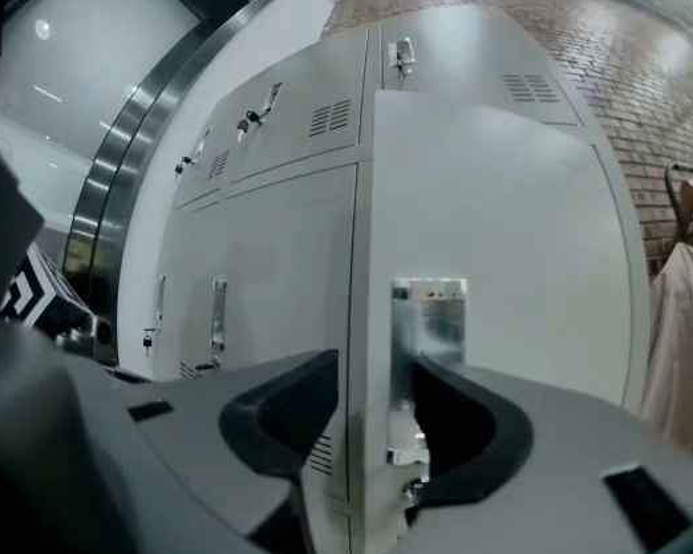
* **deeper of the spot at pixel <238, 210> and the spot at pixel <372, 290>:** spot at pixel <238, 210>
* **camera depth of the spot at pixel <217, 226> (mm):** 328
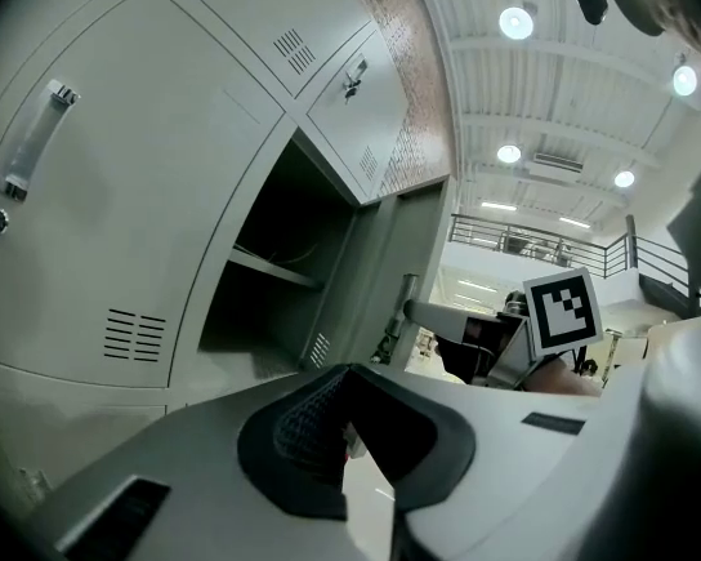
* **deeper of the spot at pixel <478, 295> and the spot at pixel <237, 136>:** spot at pixel <478, 295>
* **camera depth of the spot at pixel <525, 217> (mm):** 4335
